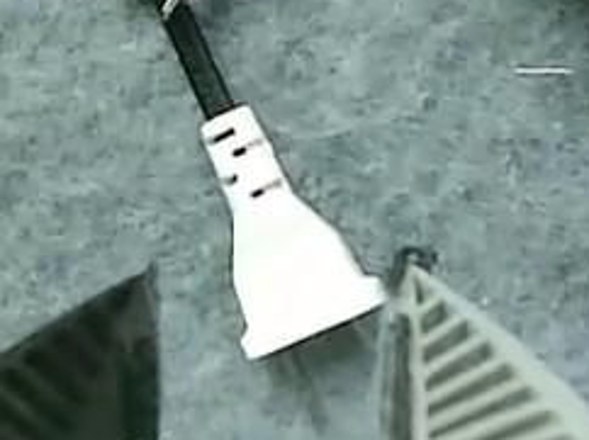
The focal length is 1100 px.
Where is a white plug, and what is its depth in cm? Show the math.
Location: (285, 256)
Opposite edges: (227, 113), (319, 333)
Size in the image = sqrt((319 - 227)^2 + (333 - 113)^2) = 238 px
Physical size: about 3.8 cm
Depth = focal length * physical size / size in the image = 1100 * 3.8 / 238 = 17.6 cm
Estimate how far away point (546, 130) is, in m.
0.175
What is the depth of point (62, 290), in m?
0.191
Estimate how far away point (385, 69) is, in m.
0.179
